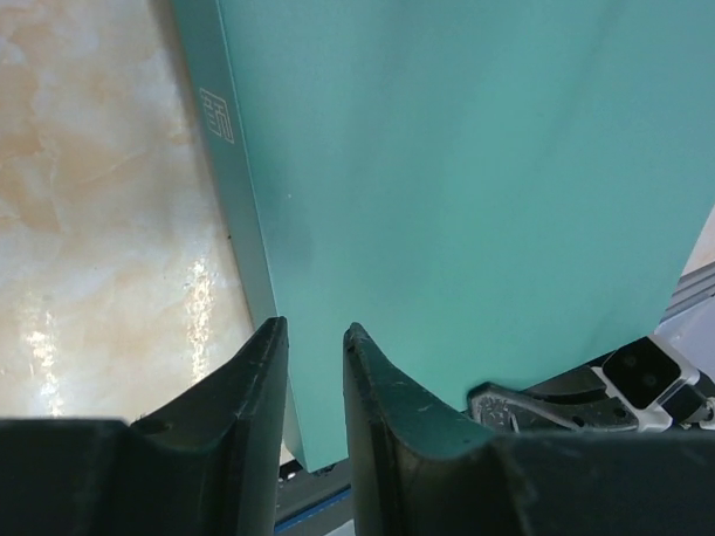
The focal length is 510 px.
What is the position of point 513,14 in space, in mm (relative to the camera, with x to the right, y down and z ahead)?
(50, -82, 167)

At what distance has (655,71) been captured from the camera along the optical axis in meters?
0.22

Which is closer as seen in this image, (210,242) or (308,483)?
(210,242)

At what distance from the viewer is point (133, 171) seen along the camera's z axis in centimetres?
13.7

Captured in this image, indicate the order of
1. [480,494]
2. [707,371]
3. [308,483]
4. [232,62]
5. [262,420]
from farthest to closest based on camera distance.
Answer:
1. [707,371]
2. [308,483]
3. [232,62]
4. [262,420]
5. [480,494]

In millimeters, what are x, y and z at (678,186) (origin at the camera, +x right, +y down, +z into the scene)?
(166, -42, 278)

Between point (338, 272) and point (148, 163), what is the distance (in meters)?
0.08

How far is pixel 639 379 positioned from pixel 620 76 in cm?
23.2

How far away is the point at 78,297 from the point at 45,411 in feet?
0.17

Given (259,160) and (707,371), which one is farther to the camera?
(707,371)

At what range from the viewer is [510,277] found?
9.58 inches

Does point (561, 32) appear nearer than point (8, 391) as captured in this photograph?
No

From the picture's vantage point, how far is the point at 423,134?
17.1 centimetres

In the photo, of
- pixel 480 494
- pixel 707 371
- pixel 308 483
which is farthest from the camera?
pixel 707 371

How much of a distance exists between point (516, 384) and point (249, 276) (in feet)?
0.66

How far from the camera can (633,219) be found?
27.2 cm

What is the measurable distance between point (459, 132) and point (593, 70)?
0.206 ft

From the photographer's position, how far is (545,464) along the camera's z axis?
3.3cm

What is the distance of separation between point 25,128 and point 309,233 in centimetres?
8.6

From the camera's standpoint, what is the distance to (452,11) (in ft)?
0.50

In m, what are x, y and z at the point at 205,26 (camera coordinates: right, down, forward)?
(-0.037, -0.058, 0.119)

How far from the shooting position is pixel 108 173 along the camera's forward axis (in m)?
0.13

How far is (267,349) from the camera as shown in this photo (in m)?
0.12
